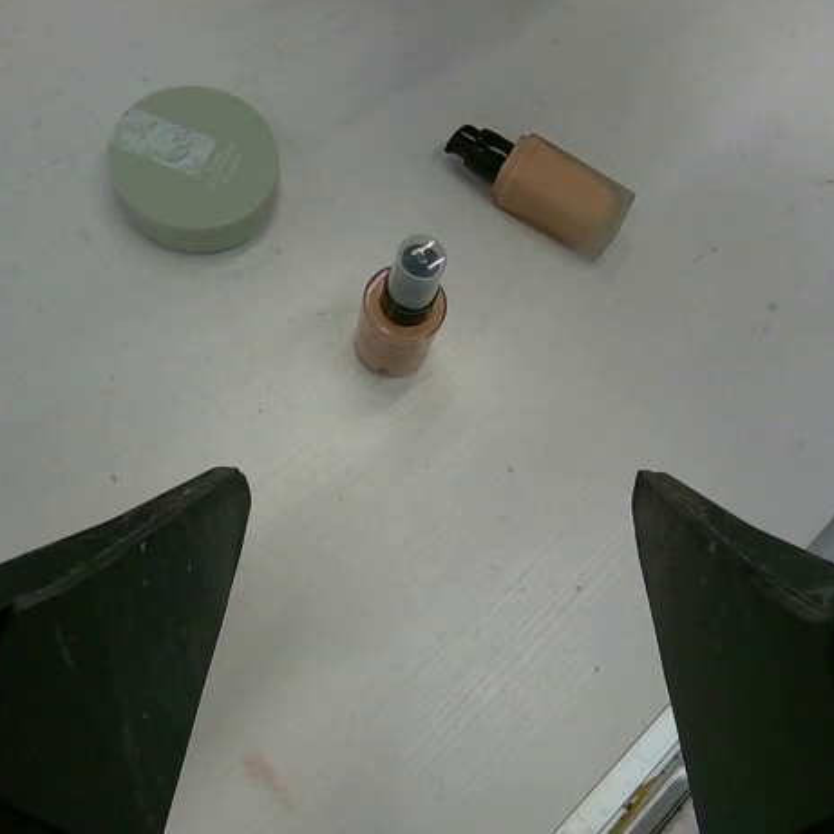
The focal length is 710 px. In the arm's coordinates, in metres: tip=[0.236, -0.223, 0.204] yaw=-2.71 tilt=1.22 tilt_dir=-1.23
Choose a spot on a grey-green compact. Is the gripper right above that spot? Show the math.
Grey-green compact: at (192, 147)
Going straight down, the gripper lands at: (355, 571)
Error right in the picture ≈ -0.090 m
Error up in the picture ≈ 0.188 m
Picture right, in the arm's axes = (cos(yaw), sin(yaw)) = (cos(-2.71), sin(-2.71)) = (-0.908, -0.418)
Picture up, in the arm's axes = (-sin(yaw), cos(yaw)) = (0.418, -0.908)
Move = error right · picture right + error up · picture up = -0.090 · (-0.908, -0.418) + 0.188 · (0.418, -0.908) = (0.160, -0.133) m
Target = tip + move = (0.236, -0.223) + (0.160, -0.133) = (0.396, -0.356) m
Length of the move = √(0.160² + (-0.133)²) = 0.208 m
Lined up (within 0.02 m)? 0.208 ≥ 0.02, so no
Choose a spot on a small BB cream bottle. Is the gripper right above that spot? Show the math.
Small BB cream bottle: at (541, 183)
Going straight down, the gripper lands at: (355, 571)
Error right in the picture ≈ 0.081 m
Error up in the picture ≈ 0.195 m
Picture right, in the arm's axes = (cos(yaw), sin(yaw)) = (cos(-2.71), sin(-2.71)) = (-0.908, -0.418)
Picture up, in the arm's axes = (-sin(yaw), cos(yaw)) = (0.418, -0.908)
Move = error right · picture right + error up · picture up = 0.081 · (-0.908, -0.418) + 0.195 · (0.418, -0.908) = (0.008, -0.211) m
Target = tip + move = (0.236, -0.223) + (0.008, -0.211) = (0.244, -0.434) m
Length of the move = √(0.008² + (-0.211)²) = 0.211 m
Lined up (within 0.02 m)? 0.211 ≥ 0.02, so no
